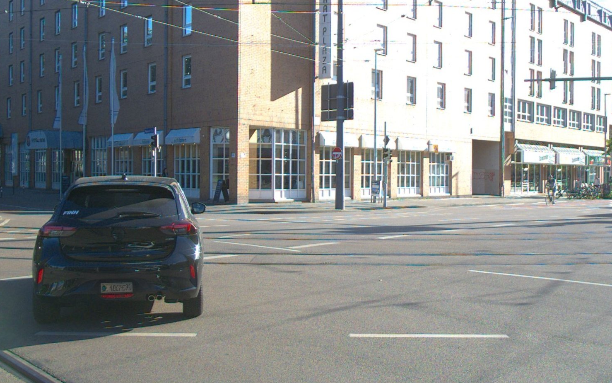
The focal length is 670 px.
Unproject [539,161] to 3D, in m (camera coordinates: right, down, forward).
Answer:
(21.05, -2.61, 59.36)

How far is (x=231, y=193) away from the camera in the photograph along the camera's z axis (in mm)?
34289

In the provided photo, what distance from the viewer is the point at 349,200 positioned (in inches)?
1579

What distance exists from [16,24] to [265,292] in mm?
59102

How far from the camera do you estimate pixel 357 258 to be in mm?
12071

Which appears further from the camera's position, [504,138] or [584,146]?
[584,146]

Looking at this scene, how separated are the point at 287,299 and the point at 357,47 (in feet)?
110

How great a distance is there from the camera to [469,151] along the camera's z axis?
1997 inches

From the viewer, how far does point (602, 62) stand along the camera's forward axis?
72194mm

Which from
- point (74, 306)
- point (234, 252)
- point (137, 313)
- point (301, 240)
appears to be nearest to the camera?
point (74, 306)

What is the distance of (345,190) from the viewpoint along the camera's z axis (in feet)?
132

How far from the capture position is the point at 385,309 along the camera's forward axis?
7.63 m

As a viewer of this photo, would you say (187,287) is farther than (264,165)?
No

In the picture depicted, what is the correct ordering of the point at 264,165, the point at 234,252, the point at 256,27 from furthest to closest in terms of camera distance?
1. the point at 264,165
2. the point at 256,27
3. the point at 234,252

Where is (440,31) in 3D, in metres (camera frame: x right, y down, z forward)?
(9.69, -10.95, 47.52)

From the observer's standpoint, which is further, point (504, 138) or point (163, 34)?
point (504, 138)

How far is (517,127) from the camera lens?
56.8 metres

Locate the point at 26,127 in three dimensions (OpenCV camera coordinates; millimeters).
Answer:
(-23864, -5187, 58053)

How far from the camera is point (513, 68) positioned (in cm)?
5636

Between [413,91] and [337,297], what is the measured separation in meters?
38.3

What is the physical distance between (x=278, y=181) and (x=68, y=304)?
38.5 meters

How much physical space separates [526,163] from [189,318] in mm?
58123

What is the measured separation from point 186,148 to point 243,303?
3074cm
